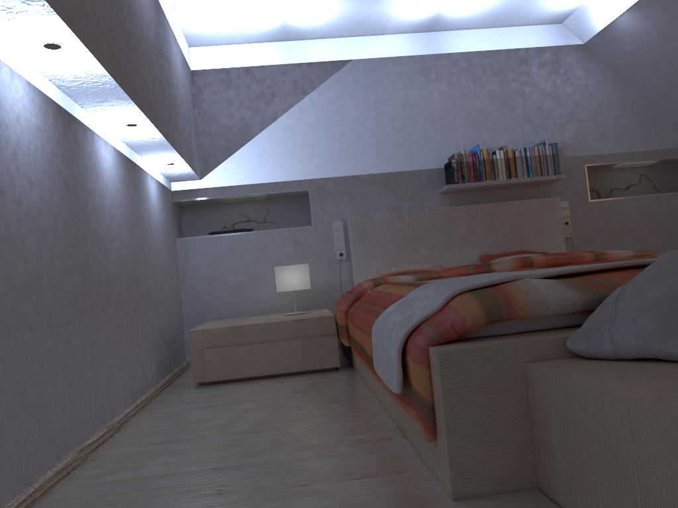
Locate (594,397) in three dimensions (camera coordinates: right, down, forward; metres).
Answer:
(0.48, 0.27, 1.11)

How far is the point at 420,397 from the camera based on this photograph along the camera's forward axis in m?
1.51

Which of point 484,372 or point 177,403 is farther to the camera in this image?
point 177,403

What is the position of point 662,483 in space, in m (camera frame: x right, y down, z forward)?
(0.51, 0.36, 0.92)

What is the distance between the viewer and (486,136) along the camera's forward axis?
459 cm

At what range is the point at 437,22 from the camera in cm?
443

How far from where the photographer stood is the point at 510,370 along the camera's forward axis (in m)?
1.43

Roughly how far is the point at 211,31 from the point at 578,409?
3817 mm

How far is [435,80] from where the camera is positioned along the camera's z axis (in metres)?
4.58

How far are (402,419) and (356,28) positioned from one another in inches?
129

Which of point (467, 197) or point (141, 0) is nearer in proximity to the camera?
point (141, 0)

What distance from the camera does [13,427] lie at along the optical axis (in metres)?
1.63

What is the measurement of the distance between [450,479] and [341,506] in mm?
274

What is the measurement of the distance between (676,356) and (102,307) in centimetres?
213

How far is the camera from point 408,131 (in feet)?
14.9

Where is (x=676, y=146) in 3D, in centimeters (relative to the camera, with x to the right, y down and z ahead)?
(271, -87, 472)

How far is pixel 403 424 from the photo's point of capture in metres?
1.98

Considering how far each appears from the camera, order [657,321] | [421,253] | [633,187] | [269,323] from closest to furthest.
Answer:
[657,321] → [269,323] → [421,253] → [633,187]

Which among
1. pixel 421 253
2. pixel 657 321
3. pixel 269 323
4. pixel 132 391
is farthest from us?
pixel 421 253

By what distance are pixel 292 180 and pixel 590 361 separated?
3.32 metres

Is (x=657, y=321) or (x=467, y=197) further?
(x=467, y=197)

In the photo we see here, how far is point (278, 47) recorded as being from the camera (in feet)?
14.7

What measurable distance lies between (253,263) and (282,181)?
657 millimetres
